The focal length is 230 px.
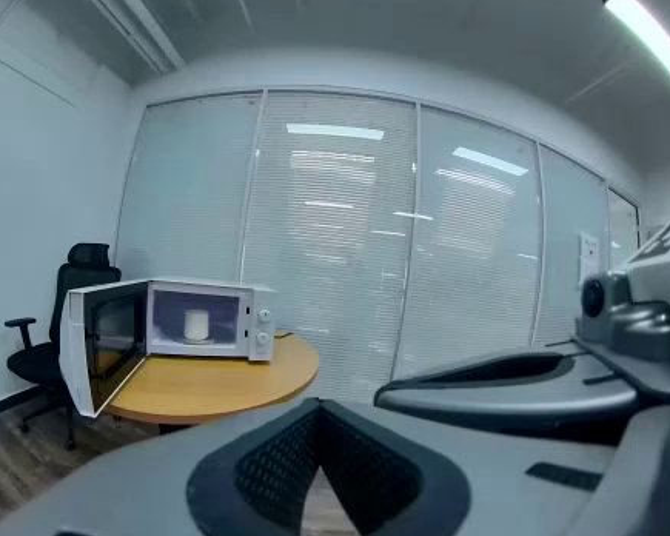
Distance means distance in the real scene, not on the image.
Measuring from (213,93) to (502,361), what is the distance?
2.24 metres

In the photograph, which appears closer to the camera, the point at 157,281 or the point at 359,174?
the point at 157,281

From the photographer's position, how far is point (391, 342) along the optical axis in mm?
1467

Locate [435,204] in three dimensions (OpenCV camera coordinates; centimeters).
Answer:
(67.9, -43.6, 150.5)

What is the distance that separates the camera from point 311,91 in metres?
1.51

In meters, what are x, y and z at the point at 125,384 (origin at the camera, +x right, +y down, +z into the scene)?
(-0.539, 0.296, 0.424)

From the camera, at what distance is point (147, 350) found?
59.0 cm

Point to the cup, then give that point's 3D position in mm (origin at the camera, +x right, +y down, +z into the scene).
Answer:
(196, 327), at (-475, 201, 703)

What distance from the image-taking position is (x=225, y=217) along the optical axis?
1475 millimetres

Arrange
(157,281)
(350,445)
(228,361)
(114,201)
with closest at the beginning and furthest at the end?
1. (350,445)
2. (157,281)
3. (228,361)
4. (114,201)

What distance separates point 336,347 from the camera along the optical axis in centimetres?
146.1

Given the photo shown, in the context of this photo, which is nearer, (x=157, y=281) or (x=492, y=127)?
(x=157, y=281)

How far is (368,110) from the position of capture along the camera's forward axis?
1.52 metres

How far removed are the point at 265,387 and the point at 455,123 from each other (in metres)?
2.05

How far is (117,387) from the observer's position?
15.02 inches

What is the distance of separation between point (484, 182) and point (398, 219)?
758 mm

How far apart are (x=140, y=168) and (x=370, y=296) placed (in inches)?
81.12

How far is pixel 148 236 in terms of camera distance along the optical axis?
1.46 meters
